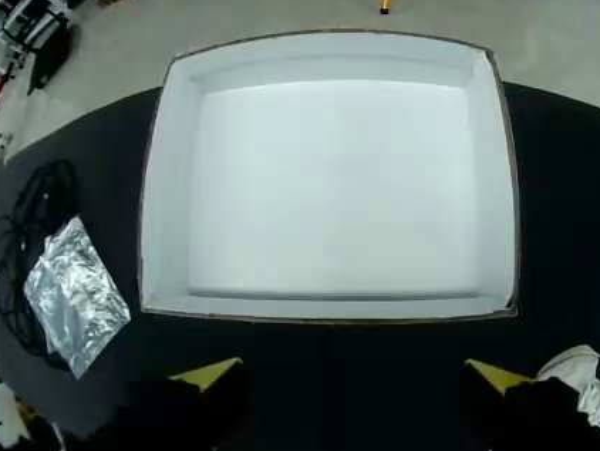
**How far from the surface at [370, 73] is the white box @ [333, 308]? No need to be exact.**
~29cm

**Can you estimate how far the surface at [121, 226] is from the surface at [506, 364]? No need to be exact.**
~59cm

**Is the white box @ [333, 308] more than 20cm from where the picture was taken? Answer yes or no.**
yes

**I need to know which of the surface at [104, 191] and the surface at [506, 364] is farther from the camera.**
the surface at [104, 191]

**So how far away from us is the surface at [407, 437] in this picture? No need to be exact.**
~31cm

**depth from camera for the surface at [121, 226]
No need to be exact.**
~41cm

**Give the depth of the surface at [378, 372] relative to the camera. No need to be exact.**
~33cm

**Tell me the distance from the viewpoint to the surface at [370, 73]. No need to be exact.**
~34cm

